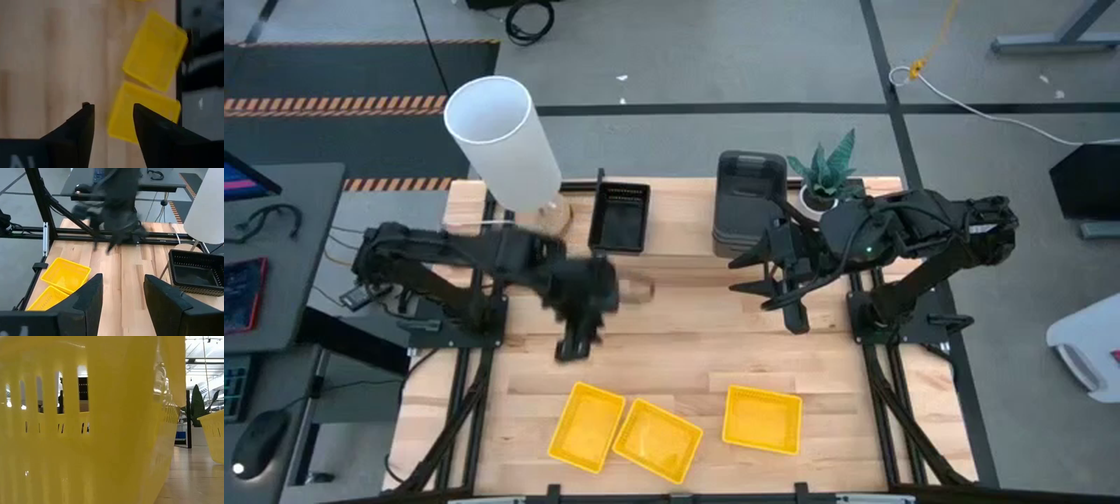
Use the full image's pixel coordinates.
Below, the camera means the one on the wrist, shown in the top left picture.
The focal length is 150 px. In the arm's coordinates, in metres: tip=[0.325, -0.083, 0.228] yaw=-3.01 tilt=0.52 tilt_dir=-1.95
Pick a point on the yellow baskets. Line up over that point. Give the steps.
Yellow baskets: pixel (155, 50)
Spot straight below the gripper: (78, 104)
Error right in the picture ≈ 0.202 m
Error up in the picture ≈ 0.142 m
Picture right, in the arm's axes = (cos(yaw), sin(yaw)) = (cos(-3.01), sin(-3.01)) = (-0.991, -0.131)
Picture up, in the arm's axes = (-sin(yaw), cos(yaw)) = (0.131, -0.991)
Move = error right · picture right + error up · picture up = 0.202 · (-0.991, -0.131) + 0.142 · (0.131, -0.991) = (-0.182, -0.167) m
Target = tip + move = (0.325, -0.083) + (-0.182, -0.167) = (0.143, -0.250) m
Distance to move = √((-0.182)² + (-0.167)²) = 0.247 m
Lined up already (within 0.02 m)? 0.247 ≥ 0.02, so no
